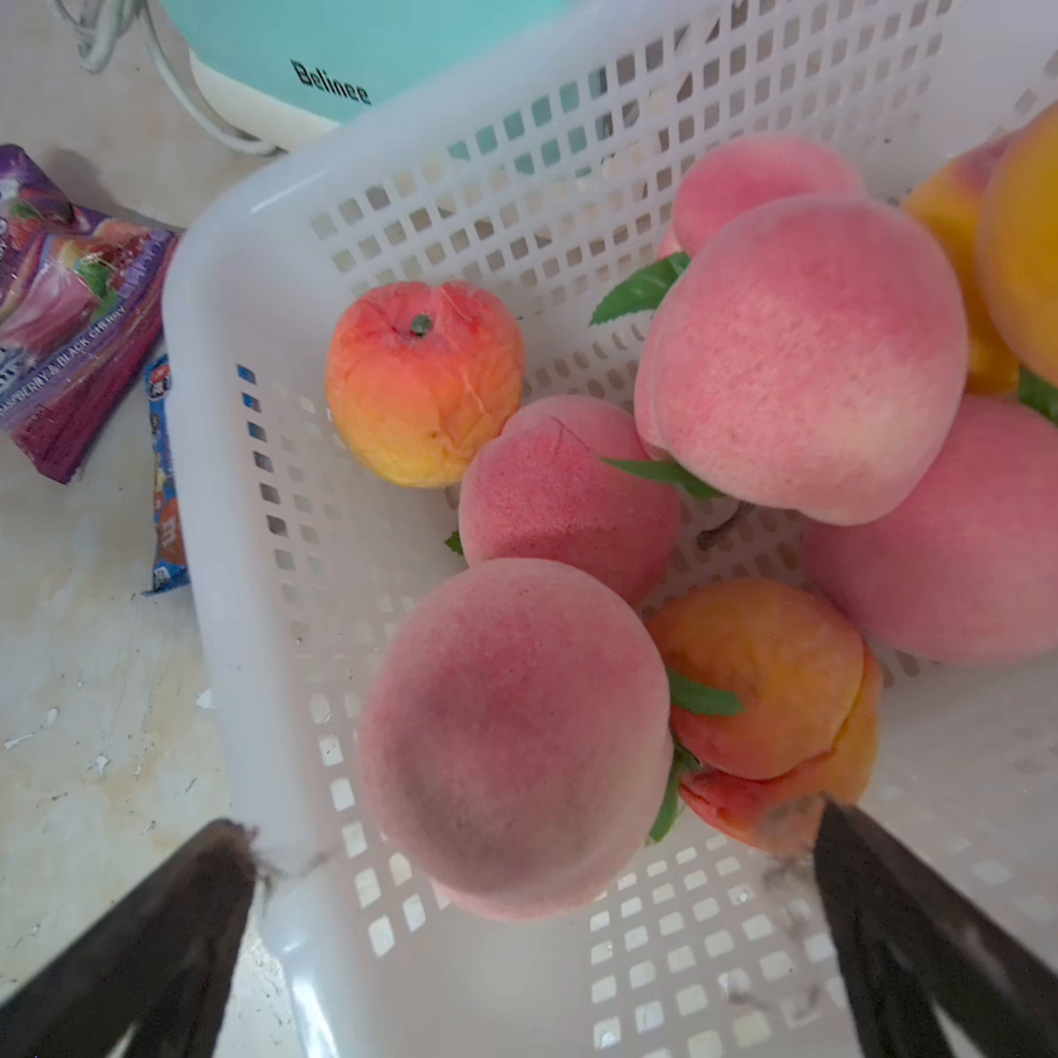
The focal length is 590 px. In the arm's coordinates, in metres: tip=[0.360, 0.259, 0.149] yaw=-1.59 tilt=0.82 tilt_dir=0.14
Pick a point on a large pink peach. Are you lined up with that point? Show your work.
Large pink peach: at (512, 732)
Spot straight below the gripper: (557, 828)
Error right in the image ≈ -0.008 m
Error up in the image ≈ 0.018 m
Image right, in the arm's axes = (cos(yaw), sin(yaw)) = (cos(-1.59), sin(-1.59)) = (-0.019, -1.000)
Image up, in the arm's axes = (-sin(yaw), cos(yaw)) = (1.000, -0.019)
Move = error right × image right + error up × image up = -0.008 × (-0.019, -1.000) + 0.018 × (1.000, -0.019) = (0.018, 0.008) m
Target = tip + move = (0.360, 0.259) + (0.018, 0.008) = (0.378, 0.267) m
Distance to move = √(0.018² + 0.008²) = 0.01970 m
Lined up (within 0.02 m)? 0.01970 < 0.02, so yes
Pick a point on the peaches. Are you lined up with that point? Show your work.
Peaches: at (805, 357)
Spot straight below the gripper: (557, 828)
Error right in the image ≈ 0.056 m
Error up in the image ≈ 0.089 m
Image right, in the arm's axes = (cos(yaw), sin(yaw)) = (cos(-1.59), sin(-1.59)) = (-0.019, -1.000)
Image up, in the arm's axes = (-sin(yaw), cos(yaw)) = (1.000, -0.019)
Move = error right × image right + error up × image up = 0.056 × (-0.019, -1.000) + 0.089 × (1.000, -0.019) = (0.088, -0.058) m
Target = tip + move = (0.360, 0.259) + (0.088, -0.058) = (0.448, 0.201) m
Distance to move = √(0.088² + (-0.058)²) = 0.105 m
Lined up (within 0.02 m)? 0.105 ≥ 0.02, so no
